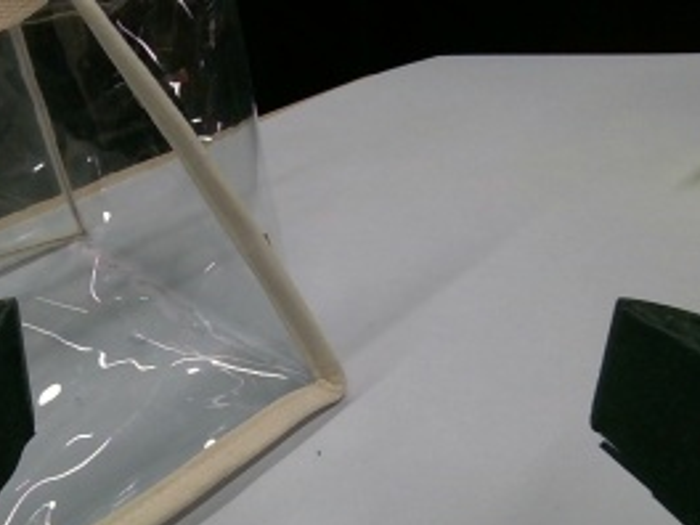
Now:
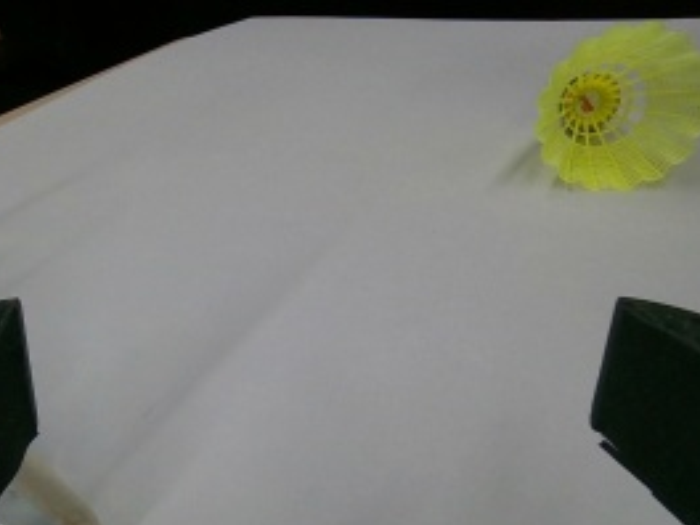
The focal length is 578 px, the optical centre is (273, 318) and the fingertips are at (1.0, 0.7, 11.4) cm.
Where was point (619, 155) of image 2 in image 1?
out of view
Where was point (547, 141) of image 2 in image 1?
out of view
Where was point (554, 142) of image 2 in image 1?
out of view
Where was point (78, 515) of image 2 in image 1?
[332, 368]
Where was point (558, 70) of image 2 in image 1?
out of view
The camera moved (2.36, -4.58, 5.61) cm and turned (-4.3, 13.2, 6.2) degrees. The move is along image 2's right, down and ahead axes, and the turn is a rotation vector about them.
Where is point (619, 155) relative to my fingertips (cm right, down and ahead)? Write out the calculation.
In image 1: out of view, so can't triangulate
Depth: about 25.3 cm
Right of the camera: about 15.3 cm
Down from the camera: about -7.2 cm
From the fingertips = (right, down, depth) - fingertips = (15.3, -7.2, 25.3) - (1.0, 0.7, 11.4) = (14.3, -7.9, 13.9) cm
Between the fingers? no
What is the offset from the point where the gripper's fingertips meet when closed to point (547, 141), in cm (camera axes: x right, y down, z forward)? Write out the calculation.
In image 1: out of view, so can't triangulate
Depth: about 25.2 cm
Right of the camera: about 12.1 cm
Down from the camera: about -7.8 cm
From the fingertips = (right, down, depth) - fingertips = (12.1, -7.8, 25.2) - (1.0, 0.7, 11.4) = (11.1, -8.5, 13.8) cm
Between the fingers? no
